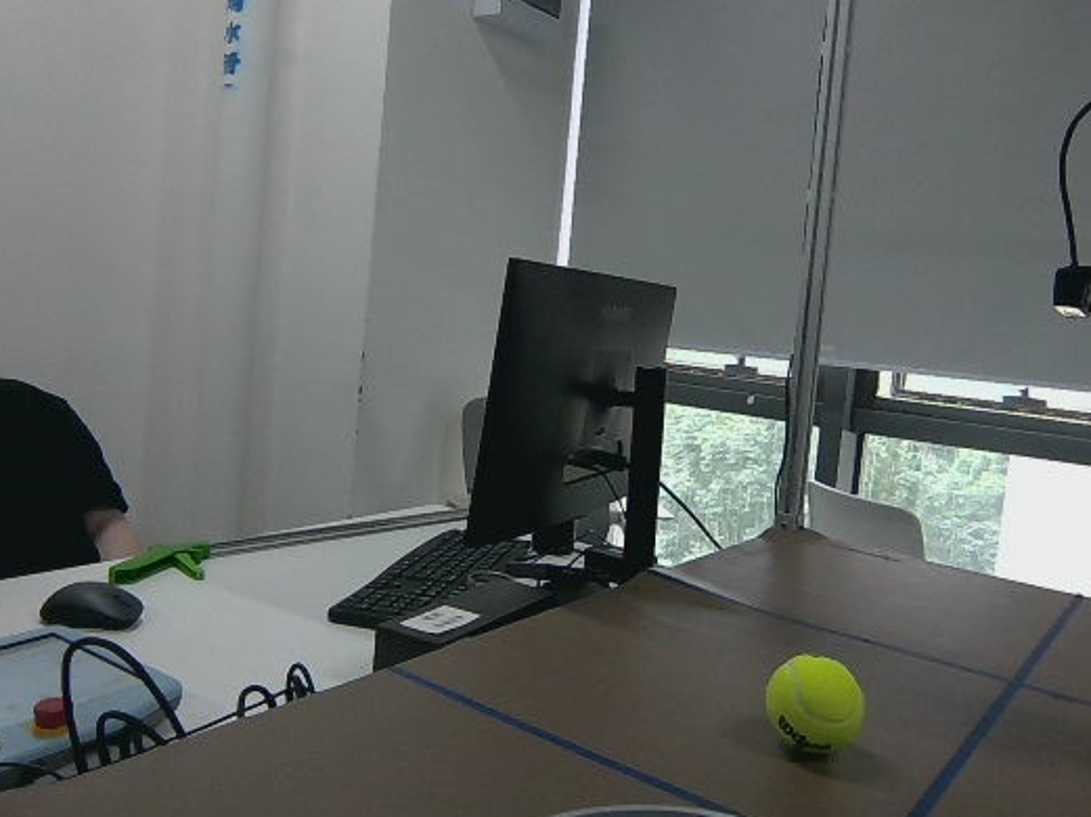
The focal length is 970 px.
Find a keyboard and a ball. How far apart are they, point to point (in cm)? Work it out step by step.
Keyboard: at (434, 570), depth ~ 135.1 cm
Ball: at (815, 696), depth ~ 68.3 cm
Offset across the image ~ 36.9 cm
Depth offset = 135.1 - 68.3 = 66.8 cm
Distance = sqrt(offset across the image**2 + depth offset**2) = sqrt(36.9**2 + 66.8**2) = 76.3 cm
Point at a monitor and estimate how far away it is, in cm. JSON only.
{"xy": [572, 413], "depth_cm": 120.7}
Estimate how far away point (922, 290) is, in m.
2.588
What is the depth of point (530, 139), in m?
2.881
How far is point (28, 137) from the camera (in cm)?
236.3
